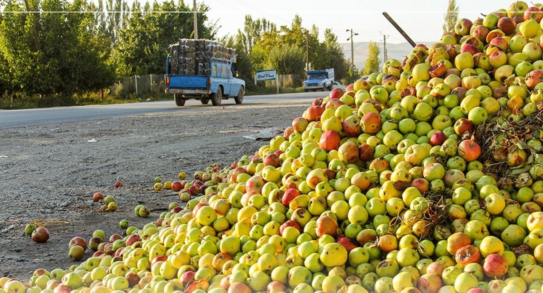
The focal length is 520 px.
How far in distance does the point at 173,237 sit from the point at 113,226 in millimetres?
1882

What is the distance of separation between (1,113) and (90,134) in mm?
8766

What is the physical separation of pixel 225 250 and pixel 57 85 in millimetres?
29960

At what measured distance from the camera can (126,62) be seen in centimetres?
4812

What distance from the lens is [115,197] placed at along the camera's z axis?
19.4 feet

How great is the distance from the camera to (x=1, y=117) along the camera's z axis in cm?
1603

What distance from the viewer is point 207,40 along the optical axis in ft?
79.8

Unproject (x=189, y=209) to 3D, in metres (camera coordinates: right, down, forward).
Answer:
(-0.63, 0.49, 4.02)

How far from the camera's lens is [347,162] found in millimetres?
3188

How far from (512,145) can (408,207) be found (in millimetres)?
690

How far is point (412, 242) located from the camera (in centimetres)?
254

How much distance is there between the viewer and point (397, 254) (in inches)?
99.3

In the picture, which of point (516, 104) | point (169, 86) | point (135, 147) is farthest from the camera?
point (169, 86)

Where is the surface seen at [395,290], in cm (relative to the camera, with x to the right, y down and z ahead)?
(55, 64, 233)

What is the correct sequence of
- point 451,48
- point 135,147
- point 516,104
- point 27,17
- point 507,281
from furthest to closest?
point 27,17, point 135,147, point 451,48, point 516,104, point 507,281

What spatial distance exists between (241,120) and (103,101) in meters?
19.4

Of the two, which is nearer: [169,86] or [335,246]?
[335,246]

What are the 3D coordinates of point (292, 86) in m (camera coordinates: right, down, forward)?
(2.44, -7.01, 60.72)

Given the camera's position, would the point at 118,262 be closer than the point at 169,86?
Yes

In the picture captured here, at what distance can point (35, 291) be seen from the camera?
117 inches

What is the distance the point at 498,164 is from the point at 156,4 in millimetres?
50608

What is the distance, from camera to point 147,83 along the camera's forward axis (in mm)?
39625

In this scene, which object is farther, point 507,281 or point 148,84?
point 148,84
